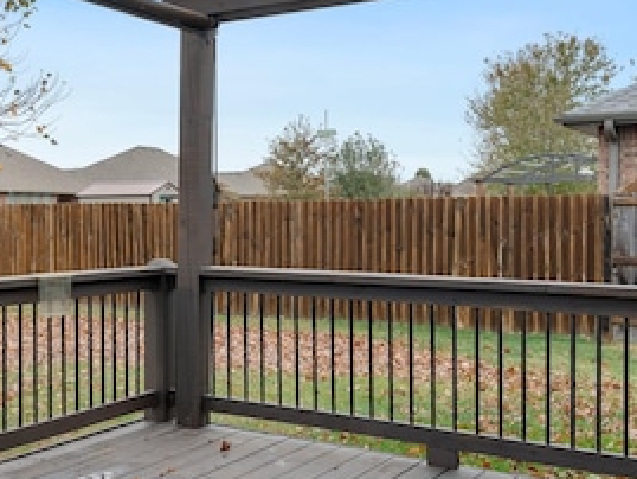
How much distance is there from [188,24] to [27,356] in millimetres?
4789

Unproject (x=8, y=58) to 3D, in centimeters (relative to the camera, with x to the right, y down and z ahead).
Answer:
(-263, -155, 711)

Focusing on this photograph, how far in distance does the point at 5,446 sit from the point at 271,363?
4.10 meters

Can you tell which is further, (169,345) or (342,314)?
(342,314)

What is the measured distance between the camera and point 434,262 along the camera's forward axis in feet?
29.9

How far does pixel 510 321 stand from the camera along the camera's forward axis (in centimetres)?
894

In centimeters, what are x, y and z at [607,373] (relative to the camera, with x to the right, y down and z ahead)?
(218, 104, 730)

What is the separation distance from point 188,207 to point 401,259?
182 inches

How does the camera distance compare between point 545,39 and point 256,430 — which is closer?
point 256,430

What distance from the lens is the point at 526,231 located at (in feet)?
29.2

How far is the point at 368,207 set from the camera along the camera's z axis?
9.30 m

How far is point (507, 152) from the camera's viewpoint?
18.1 m

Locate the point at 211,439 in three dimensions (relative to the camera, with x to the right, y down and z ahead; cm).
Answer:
(-57, 107, 462)

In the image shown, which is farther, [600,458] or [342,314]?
[342,314]

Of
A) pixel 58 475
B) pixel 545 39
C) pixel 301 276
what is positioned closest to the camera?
pixel 58 475

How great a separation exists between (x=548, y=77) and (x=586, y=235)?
974cm

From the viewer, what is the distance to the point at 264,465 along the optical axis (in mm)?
4186

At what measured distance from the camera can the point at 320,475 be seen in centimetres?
408

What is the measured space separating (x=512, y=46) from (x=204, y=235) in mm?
14760

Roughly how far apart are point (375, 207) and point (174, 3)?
4.90 metres

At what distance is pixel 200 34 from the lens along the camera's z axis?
4.70m

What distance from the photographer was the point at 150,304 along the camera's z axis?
191 inches

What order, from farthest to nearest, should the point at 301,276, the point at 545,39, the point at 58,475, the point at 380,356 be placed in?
the point at 545,39, the point at 380,356, the point at 301,276, the point at 58,475
